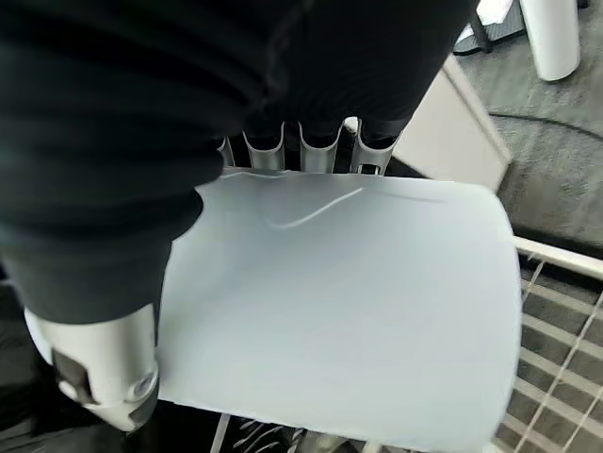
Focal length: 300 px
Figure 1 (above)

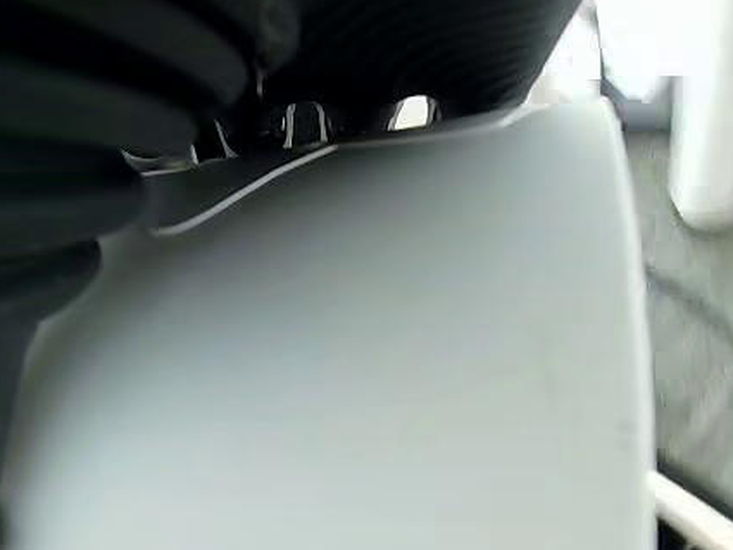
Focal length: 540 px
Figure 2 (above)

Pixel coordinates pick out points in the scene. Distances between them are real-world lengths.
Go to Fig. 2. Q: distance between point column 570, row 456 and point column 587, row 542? 1 cm
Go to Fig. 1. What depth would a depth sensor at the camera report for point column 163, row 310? 9 cm
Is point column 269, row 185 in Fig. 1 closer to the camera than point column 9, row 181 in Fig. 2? nope
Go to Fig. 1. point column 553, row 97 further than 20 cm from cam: yep
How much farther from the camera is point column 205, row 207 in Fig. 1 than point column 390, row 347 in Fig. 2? 2 cm
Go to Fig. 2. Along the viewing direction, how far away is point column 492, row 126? 8 cm
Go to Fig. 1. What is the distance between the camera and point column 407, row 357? 9 cm
